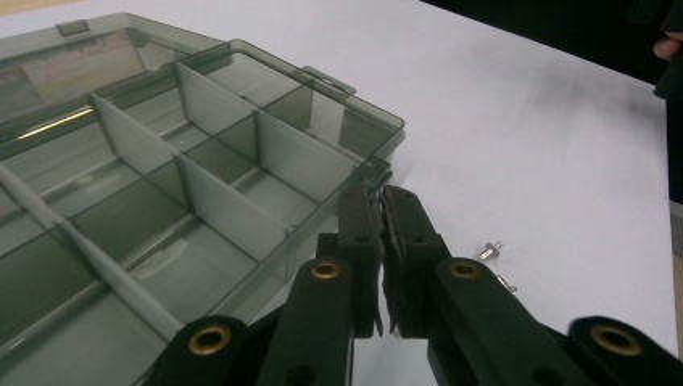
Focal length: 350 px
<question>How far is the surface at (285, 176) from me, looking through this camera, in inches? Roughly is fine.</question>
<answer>roughly 8 in</answer>
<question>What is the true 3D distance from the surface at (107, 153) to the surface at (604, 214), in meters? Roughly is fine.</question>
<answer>roughly 0.31 m</answer>
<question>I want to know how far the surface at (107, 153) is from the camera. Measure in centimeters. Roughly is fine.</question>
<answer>roughly 19 cm</answer>
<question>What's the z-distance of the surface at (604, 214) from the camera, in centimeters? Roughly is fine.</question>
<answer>roughly 23 cm</answer>
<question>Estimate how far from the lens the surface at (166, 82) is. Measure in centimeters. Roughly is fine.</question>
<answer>roughly 20 cm</answer>
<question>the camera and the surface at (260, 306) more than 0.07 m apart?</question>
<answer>yes</answer>
